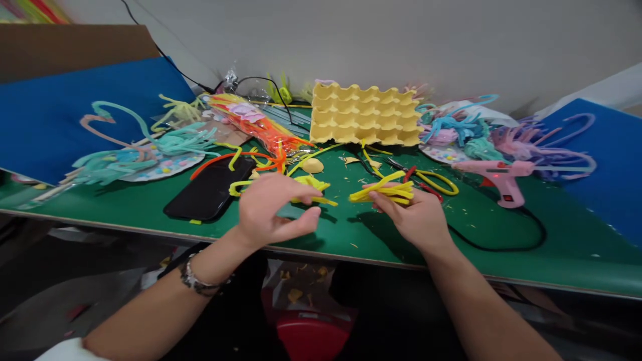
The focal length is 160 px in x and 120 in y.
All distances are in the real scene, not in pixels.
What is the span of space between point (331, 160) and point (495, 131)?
1.362ft

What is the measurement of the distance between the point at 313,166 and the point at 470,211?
0.300 meters

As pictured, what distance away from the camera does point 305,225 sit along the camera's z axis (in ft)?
0.428

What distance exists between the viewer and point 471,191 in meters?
0.313

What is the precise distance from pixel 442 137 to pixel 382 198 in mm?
324

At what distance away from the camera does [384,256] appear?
21.3 cm

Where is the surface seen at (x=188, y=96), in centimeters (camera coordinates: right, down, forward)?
(-34.7, -29.9, 43.2)

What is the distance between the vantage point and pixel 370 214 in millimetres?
255

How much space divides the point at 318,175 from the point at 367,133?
0.614 feet

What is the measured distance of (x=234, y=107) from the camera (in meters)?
0.370

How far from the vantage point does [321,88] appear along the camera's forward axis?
0.399 m

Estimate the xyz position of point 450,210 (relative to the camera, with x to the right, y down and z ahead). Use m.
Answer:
(0.224, 0.068, 0.264)

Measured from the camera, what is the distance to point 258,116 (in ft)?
1.157

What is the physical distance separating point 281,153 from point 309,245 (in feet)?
0.699

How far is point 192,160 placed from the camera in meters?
0.315

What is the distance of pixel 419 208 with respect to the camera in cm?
17.2

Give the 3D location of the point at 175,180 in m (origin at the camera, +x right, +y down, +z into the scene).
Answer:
(-0.249, 0.001, 0.281)
